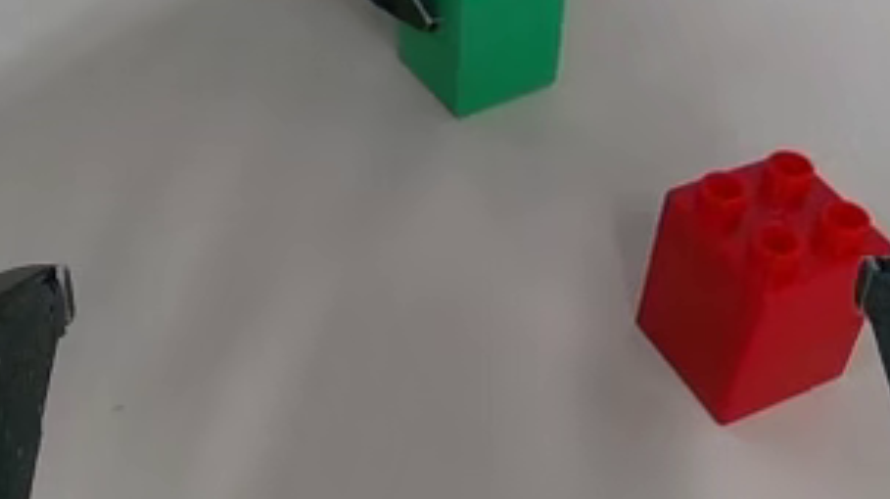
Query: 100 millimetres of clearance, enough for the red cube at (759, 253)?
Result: Yep.
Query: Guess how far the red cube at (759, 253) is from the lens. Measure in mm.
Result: Around 206 millimetres.
